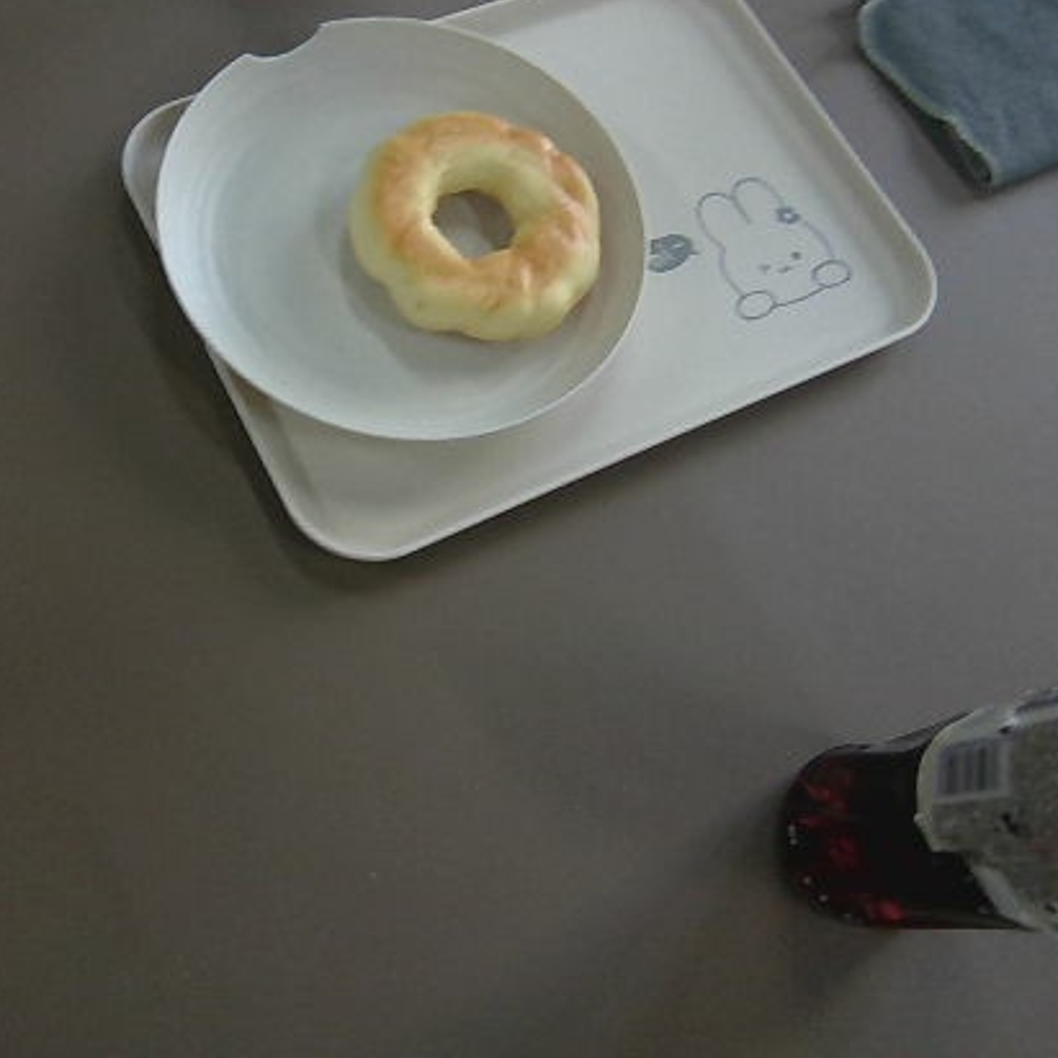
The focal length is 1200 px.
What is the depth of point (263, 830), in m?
0.417
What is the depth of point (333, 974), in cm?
40.2
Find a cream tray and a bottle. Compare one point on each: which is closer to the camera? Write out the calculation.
Cream tray: at (788, 271), depth ≈ 53.4 cm
Bottle: at (1056, 812), depth ≈ 30.2 cm
Compare the depths: 30.2 < 53.4
Answer: bottle
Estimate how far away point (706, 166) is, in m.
0.553
